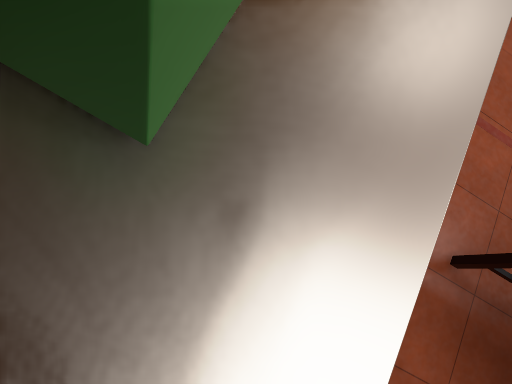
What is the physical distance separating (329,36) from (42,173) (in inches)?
12.56

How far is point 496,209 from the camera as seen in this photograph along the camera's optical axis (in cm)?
253.7

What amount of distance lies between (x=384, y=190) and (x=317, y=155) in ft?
0.270

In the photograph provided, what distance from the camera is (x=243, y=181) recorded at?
1.191ft

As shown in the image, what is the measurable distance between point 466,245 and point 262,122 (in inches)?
96.69

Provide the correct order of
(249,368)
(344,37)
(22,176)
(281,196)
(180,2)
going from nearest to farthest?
(180,2)
(22,176)
(249,368)
(281,196)
(344,37)

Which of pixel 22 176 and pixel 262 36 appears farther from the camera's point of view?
pixel 262 36

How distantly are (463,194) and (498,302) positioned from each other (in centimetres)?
70.0

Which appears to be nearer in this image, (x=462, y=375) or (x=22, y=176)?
(x=22, y=176)

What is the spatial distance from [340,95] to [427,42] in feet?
0.482

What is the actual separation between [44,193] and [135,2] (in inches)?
8.67

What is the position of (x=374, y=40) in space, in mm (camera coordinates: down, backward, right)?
(-173, -440, 136)

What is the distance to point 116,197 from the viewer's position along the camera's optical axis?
329 millimetres

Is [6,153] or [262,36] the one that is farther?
[262,36]

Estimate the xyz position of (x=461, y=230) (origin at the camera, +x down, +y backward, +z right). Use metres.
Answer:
(0.243, -2.425, 1.298)

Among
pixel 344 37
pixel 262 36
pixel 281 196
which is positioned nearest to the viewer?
pixel 281 196

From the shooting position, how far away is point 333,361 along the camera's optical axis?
353 mm

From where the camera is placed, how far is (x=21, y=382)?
0.934 feet

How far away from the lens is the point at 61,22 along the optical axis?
0.629 ft

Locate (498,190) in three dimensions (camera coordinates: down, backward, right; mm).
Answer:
(-10, -2573, 1625)

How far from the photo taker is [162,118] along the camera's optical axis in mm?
306

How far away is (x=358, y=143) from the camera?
407mm

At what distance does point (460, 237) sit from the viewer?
7.916 feet
